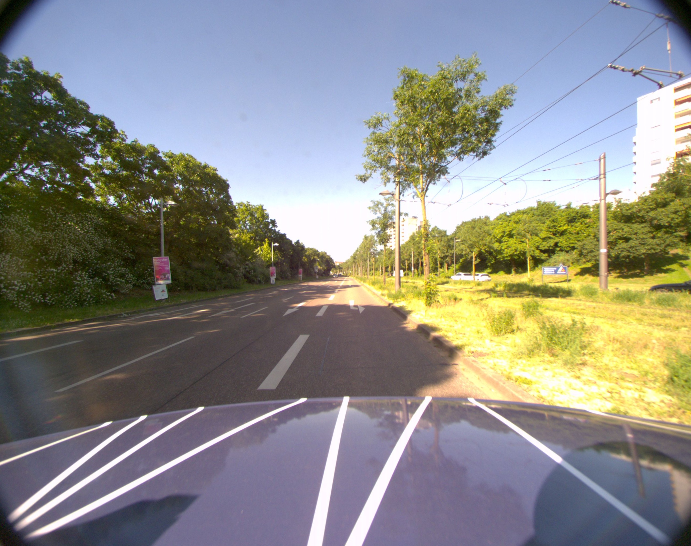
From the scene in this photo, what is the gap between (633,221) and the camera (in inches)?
1047

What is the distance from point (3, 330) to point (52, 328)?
1.00 meters

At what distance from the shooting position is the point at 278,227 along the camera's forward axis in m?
49.6

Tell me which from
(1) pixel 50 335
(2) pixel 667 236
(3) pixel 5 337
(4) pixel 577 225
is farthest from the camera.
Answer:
(4) pixel 577 225

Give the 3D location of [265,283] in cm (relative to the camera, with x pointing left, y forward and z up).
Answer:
(1239, 3686, -114)

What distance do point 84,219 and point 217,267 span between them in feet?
48.6

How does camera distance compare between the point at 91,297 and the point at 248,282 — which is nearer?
the point at 91,297

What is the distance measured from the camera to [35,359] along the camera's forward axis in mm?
5357

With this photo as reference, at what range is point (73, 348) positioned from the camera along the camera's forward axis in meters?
6.23

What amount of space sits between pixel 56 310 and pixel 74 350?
7.73 metres

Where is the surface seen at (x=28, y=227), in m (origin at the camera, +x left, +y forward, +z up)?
(16.04, 12.21, 2.45)

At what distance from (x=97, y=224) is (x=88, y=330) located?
11351 millimetres

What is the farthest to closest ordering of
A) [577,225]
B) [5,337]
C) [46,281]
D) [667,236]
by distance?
1. [577,225]
2. [667,236]
3. [46,281]
4. [5,337]

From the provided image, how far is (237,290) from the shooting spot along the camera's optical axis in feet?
84.8

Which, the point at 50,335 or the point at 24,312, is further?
the point at 24,312

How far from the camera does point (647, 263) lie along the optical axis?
27058 mm

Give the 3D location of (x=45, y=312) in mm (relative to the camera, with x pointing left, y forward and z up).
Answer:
(12927, 10396, -1588)

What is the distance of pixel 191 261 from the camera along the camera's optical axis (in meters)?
24.5

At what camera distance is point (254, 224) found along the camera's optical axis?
160ft

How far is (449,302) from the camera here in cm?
1077

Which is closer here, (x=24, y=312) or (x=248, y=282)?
(x=24, y=312)

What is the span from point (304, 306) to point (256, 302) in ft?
13.9

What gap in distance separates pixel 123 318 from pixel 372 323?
439 inches
